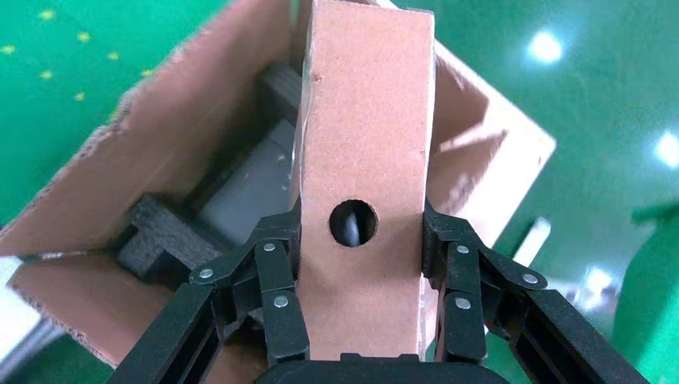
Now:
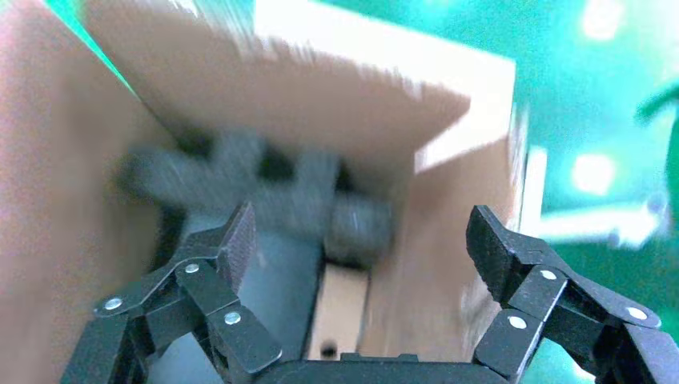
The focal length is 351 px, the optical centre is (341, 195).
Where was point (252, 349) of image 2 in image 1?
on the gripper
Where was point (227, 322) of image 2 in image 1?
on the gripper
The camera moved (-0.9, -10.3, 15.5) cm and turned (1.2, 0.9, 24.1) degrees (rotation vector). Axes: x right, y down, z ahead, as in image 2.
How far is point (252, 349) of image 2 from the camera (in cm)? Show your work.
In image 1: it moves with the camera, so can't triangulate
Depth: about 7.4 cm
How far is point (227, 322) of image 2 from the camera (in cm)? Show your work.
In image 1: it moves with the camera, so can't triangulate
Depth: about 8.2 cm
